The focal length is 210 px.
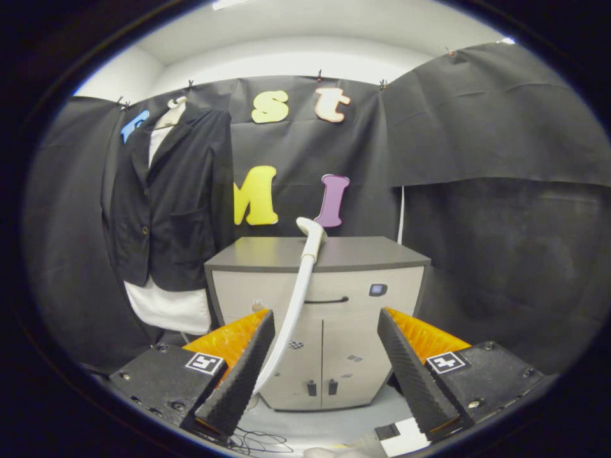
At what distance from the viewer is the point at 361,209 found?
1.02 meters

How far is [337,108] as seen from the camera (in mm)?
916

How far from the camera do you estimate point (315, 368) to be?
0.52m

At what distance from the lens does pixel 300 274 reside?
0.39m

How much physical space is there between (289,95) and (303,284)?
1073 mm

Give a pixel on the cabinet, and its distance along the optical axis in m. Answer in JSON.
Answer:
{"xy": [323, 331], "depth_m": 0.470}

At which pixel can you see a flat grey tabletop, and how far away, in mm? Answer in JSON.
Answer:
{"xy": [361, 253], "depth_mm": 515}

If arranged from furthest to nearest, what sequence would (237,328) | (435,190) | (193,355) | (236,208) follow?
1. (236,208)
2. (435,190)
3. (237,328)
4. (193,355)

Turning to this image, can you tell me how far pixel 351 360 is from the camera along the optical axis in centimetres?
51.1

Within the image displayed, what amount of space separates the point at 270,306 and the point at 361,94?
1.25m

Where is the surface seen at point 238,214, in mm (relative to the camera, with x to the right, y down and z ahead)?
(-310, -77, 926)

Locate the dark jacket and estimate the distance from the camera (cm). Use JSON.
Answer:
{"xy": [170, 203], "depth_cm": 46.0}

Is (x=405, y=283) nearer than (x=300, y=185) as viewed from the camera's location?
Yes

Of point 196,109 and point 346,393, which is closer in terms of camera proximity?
point 196,109

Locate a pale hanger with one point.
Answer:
(172,112)

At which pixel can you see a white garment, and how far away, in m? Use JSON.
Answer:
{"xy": [170, 309], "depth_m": 0.456}

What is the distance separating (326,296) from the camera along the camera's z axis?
17.27 inches

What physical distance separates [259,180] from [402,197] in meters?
0.72

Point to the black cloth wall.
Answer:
(489, 127)

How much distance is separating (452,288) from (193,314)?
36.70 inches

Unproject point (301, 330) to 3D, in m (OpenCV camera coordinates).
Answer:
(-0.015, 0.290, 0.466)

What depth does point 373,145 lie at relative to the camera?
0.98 metres

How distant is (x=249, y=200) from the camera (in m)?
0.92
